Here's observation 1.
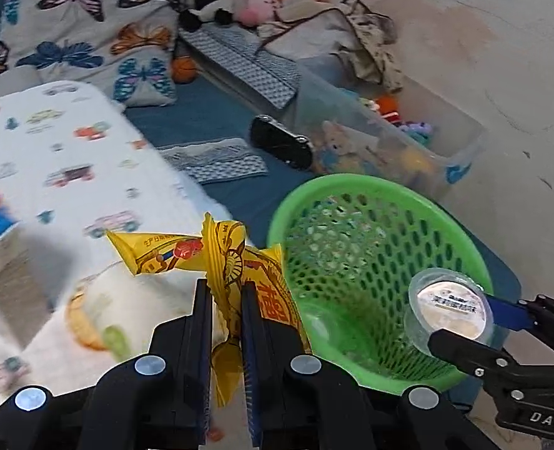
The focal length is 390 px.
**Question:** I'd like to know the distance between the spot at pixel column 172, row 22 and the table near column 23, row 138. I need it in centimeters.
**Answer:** My estimate is 92.9cm.

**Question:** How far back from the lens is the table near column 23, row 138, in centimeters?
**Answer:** Roughly 38.2cm.

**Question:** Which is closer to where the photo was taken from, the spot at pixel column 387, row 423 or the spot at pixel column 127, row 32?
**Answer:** The spot at pixel column 387, row 423.

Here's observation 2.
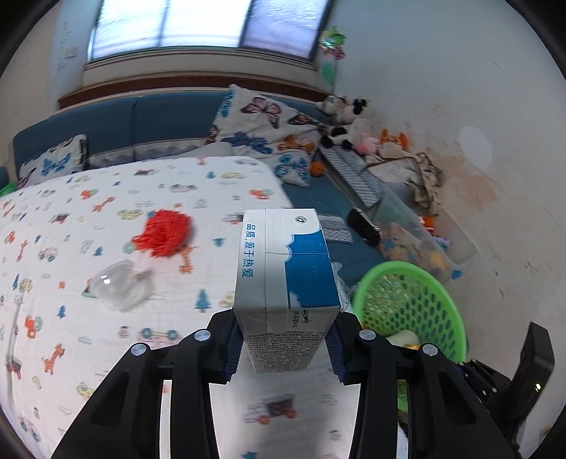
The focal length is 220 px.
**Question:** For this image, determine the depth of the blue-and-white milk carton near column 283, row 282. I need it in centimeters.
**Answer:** About 8.5cm.

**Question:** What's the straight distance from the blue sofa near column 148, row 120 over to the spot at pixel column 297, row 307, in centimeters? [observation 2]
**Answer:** Roughly 122.8cm in a straight line.

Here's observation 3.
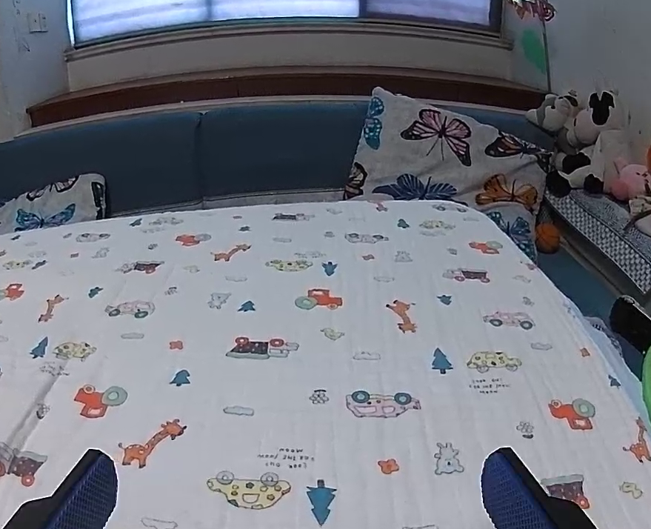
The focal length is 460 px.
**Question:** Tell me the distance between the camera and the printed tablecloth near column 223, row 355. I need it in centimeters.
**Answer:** The depth is 36.2cm.

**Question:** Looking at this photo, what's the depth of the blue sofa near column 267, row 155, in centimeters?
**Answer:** Estimated at 132.0cm.

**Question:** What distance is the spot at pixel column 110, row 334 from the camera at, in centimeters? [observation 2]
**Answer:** The camera is 17.3cm from the spot at pixel column 110, row 334.

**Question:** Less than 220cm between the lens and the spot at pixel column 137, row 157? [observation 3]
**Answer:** yes

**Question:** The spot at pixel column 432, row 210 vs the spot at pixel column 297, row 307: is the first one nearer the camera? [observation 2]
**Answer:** no

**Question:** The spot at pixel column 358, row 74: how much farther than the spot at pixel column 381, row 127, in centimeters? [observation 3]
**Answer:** Roughly 28.4cm farther from the camera.

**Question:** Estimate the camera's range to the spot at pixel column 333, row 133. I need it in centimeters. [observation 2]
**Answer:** The spot at pixel column 333, row 133 sits about 115.0cm away.

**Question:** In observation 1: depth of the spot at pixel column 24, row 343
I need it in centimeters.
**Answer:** Maybe 22.6cm.

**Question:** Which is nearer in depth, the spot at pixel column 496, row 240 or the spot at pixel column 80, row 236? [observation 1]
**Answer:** The spot at pixel column 80, row 236 is in front.

